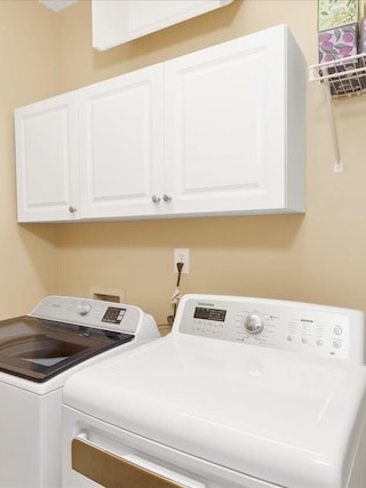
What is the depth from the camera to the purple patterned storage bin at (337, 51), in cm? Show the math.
Edges: (337, 26), (341, 94)
Physical size parallel to the image plane ~ 22.7 cm
Size in pixels = sqrt((341 - 337)**2 + (94 - 26)**2) = 68 px
Focal length ~ 380 px
Depth = focal length * physical size / size in pixels = 380 * 22.7 / 68 = 126.9 cm
